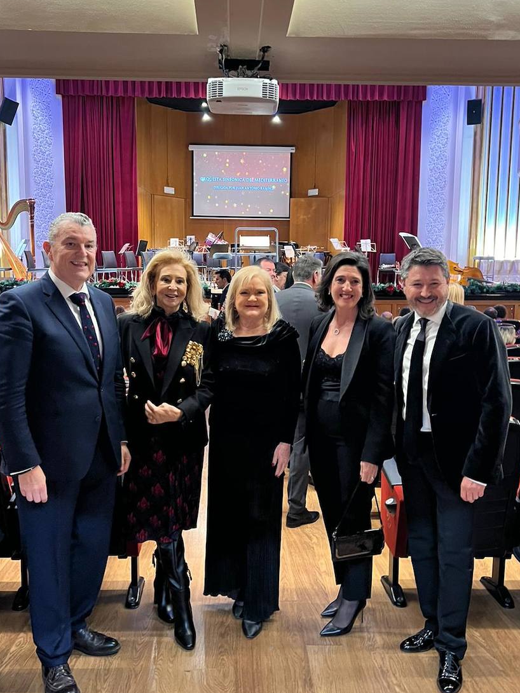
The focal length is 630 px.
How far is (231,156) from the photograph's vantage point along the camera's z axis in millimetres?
17482

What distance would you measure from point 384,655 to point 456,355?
121cm

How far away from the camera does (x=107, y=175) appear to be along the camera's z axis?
631 inches

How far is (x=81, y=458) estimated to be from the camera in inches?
85.8

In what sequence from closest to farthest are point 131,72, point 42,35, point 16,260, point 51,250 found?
point 51,250 → point 42,35 → point 131,72 → point 16,260

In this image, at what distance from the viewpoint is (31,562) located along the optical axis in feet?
7.11

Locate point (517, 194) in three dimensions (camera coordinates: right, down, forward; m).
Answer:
(6.16, -3.62, 15.15)

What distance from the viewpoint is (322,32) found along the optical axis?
3596 mm

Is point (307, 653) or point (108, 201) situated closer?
point (307, 653)

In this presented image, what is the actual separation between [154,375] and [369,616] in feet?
4.65

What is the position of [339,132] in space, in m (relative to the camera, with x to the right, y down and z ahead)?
(2.11, -5.70, 16.95)

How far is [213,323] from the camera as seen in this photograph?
2577mm

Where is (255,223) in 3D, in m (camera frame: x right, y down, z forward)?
(-0.13, -3.40, 17.56)

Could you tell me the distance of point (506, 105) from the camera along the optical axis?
15.0 m

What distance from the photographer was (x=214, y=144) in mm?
17554

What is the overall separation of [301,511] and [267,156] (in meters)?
15.1

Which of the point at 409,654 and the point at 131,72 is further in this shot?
the point at 131,72

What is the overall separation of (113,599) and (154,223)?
14.9 metres

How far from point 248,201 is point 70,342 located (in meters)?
15.8

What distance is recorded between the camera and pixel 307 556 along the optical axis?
3.32 m

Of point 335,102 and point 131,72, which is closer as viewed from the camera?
point 131,72

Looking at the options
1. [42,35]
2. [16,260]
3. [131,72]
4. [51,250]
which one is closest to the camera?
[51,250]

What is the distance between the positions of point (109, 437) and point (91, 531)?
39 cm
